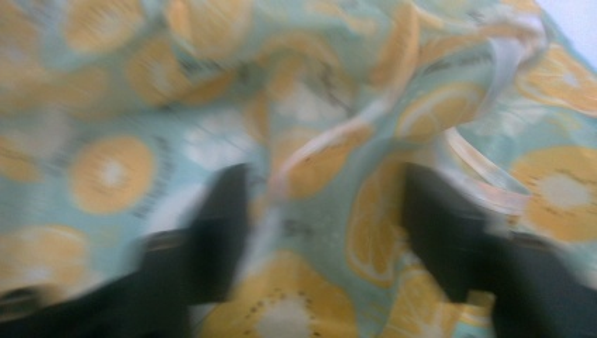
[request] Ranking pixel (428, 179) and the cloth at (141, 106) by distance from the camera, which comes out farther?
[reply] the cloth at (141, 106)
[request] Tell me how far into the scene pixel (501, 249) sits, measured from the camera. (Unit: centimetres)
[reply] about 6.6 centimetres
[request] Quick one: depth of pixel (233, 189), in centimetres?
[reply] about 8.6 centimetres
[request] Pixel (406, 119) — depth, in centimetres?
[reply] about 12.3 centimetres
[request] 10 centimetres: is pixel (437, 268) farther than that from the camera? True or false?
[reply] false
